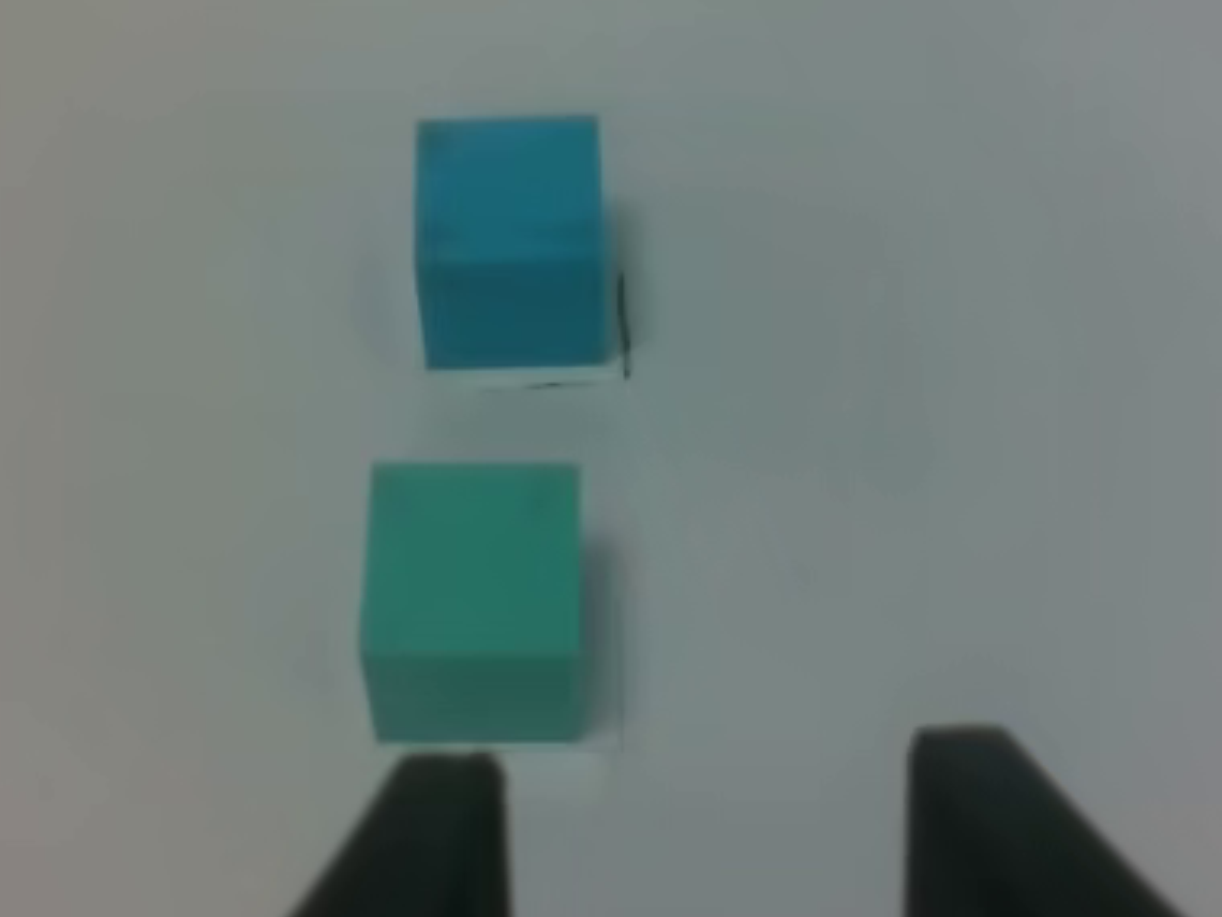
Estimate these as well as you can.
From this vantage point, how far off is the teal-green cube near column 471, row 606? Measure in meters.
The distance from the camera to the teal-green cube near column 471, row 606 is 0.360 m.
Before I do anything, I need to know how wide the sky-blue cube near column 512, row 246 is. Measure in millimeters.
The width across the sky-blue cube near column 512, row 246 works out to 40 mm.
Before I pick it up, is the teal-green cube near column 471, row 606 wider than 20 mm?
Yes
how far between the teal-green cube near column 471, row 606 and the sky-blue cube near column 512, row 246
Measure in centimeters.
The actual distance between the teal-green cube near column 471, row 606 and the sky-blue cube near column 512, row 246 is close to 8.4 cm.
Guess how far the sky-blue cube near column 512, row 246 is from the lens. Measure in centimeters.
From the viewpoint of this photo, the sky-blue cube near column 512, row 246 is 40.8 cm away.
